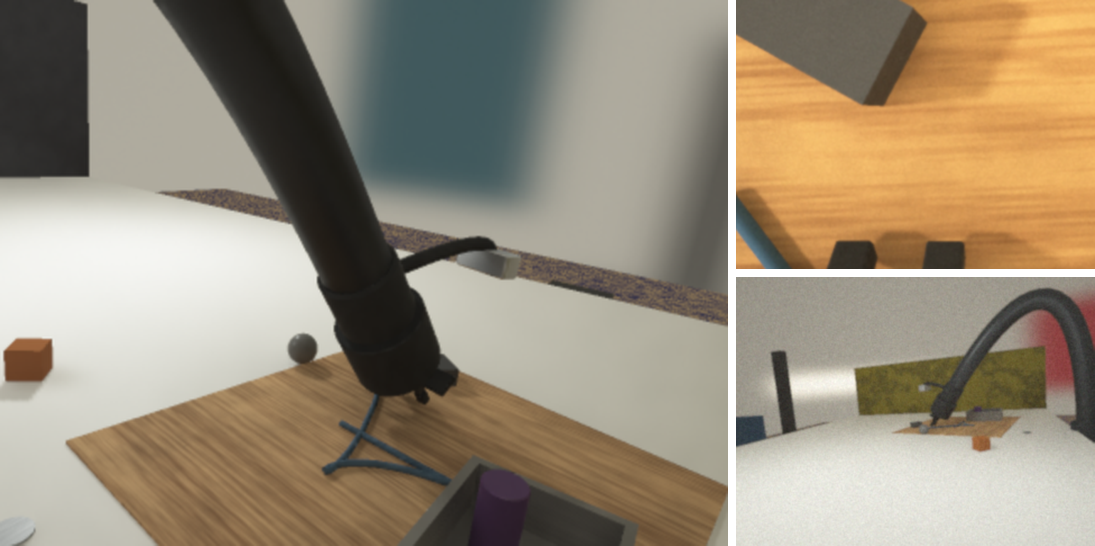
camera to the block at [822, 20] distance pls
(in millimetres) Leave out the unit.

123

For this image, determine the depth of the spot at pixel [919, 177]. (in millimetres) Leave out the unit.

140

Which object, the spot at pixel [855, 5] or the spot at pixel [860, 129], has more distance to the camera?

spot at pixel [860, 129]

If I'm looking through this camera, how far away is the spot at pixel [1078, 165]? (in millimetres) Leave out the unit.

130

